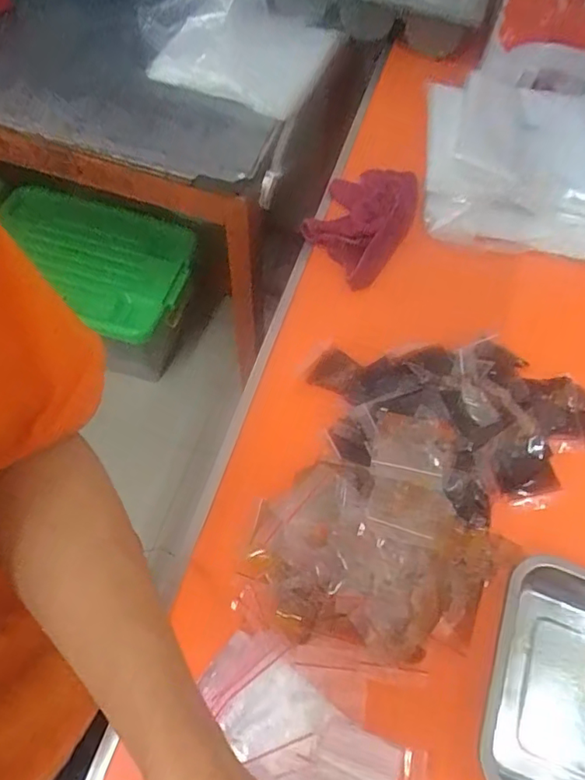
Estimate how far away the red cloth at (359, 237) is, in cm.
80.4
